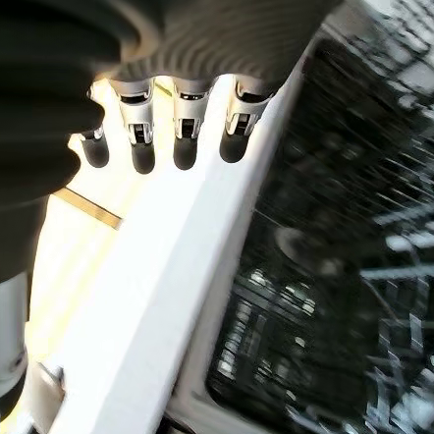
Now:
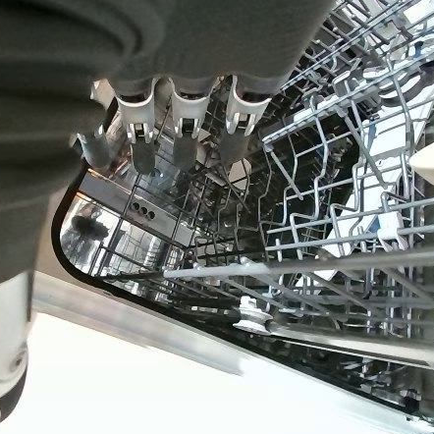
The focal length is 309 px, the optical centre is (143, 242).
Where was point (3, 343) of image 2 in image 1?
on the gripper
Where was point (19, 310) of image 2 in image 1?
on the gripper
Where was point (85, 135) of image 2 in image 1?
on the gripper
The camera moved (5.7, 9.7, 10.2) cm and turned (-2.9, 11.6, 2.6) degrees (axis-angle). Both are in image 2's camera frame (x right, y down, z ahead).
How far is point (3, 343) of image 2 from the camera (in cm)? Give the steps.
Match in image 1: it moves with the camera, so can't triangulate
Depth ≈ 7.5 cm
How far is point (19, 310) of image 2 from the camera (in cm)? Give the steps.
Match in image 1: it moves with the camera, so can't triangulate
Depth ≈ 7.2 cm
